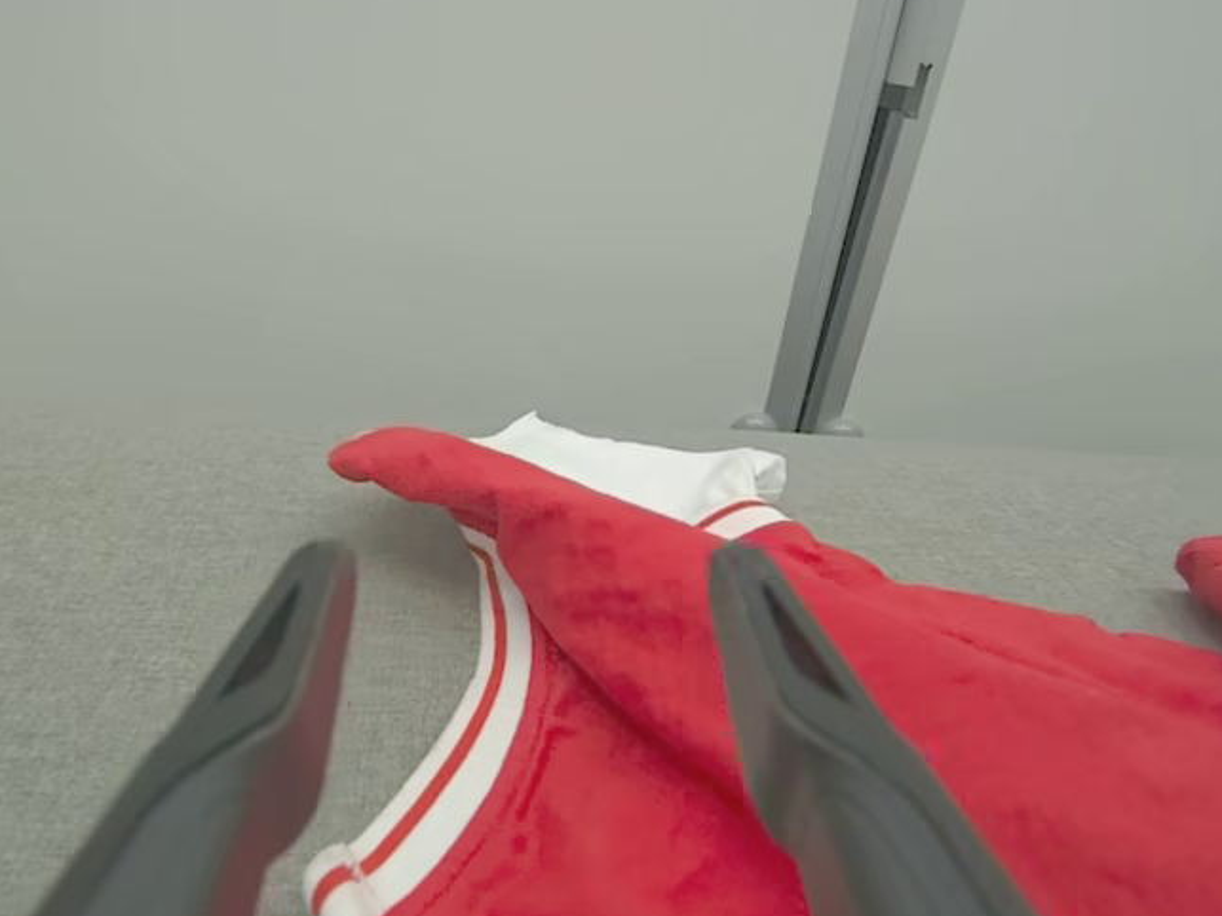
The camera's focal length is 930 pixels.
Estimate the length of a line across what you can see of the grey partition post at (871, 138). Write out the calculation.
Real size ≈ 6.5 cm
Opposite edges: (831, 127), (919, 151)
Size in the image = √((919 - 831)² + (151 - 127)²) = 91 px
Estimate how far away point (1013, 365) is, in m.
0.720
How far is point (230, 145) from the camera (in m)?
0.613
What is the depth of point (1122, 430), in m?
0.752
